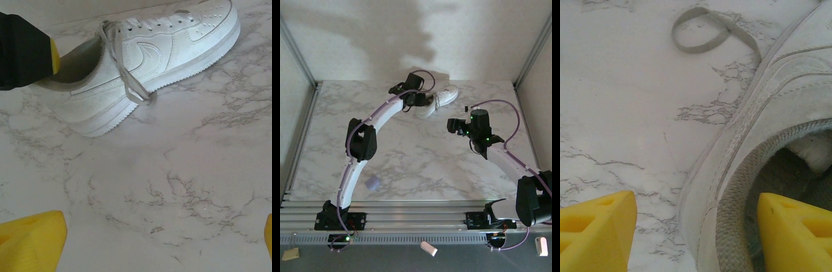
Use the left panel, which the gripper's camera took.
Would the gripper have to move left or right to meet the shoe at (x=153, y=62)?
left
How far does the hand need to go straight ahead to be even with the shoe at (x=153, y=62), in metres? No need to be exact.
0.21
vertical offset of the shoe at (x=153, y=62) from the tool axis in the tool frame, in metres? No need to be exact.
up: 0.04
